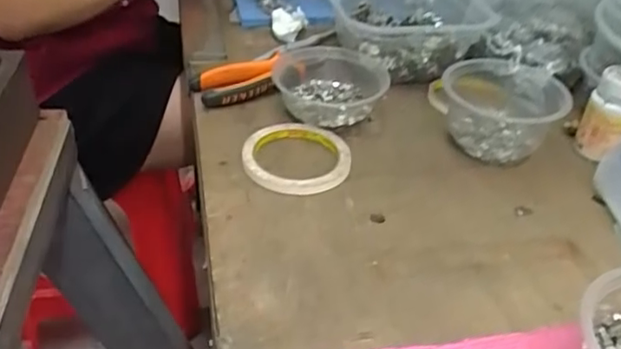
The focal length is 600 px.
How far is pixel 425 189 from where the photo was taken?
53.4cm

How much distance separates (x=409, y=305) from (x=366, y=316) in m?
0.034

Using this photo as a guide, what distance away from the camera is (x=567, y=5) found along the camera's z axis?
0.726 m

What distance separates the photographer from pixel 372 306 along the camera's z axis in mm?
429

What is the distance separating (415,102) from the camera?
647 millimetres

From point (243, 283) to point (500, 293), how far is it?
18.7 centimetres

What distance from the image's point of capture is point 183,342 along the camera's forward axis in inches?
38.03

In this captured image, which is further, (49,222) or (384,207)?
(49,222)

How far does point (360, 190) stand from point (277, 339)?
16.9cm

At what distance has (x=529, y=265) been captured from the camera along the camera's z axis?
18.30 inches

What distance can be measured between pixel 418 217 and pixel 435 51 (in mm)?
233

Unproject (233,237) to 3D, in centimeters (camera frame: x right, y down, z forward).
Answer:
(-6.0, 4.9, 46.9)

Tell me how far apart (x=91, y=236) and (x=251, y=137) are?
0.285 meters

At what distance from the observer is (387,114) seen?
623mm

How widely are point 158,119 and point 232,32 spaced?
0.161 metres

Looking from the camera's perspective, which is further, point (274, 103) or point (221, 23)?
point (221, 23)

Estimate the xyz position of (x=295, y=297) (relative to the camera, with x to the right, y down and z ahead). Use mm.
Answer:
(-11, 87, 426)

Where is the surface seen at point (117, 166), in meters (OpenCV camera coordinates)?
(-0.288, -0.012, 0.899)

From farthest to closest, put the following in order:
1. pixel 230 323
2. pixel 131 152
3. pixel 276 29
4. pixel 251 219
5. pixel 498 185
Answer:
pixel 131 152, pixel 276 29, pixel 498 185, pixel 251 219, pixel 230 323

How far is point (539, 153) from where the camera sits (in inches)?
22.75

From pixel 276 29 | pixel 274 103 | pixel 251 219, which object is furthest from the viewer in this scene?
pixel 276 29

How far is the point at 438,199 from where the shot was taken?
526 mm

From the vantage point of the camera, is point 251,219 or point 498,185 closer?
point 251,219
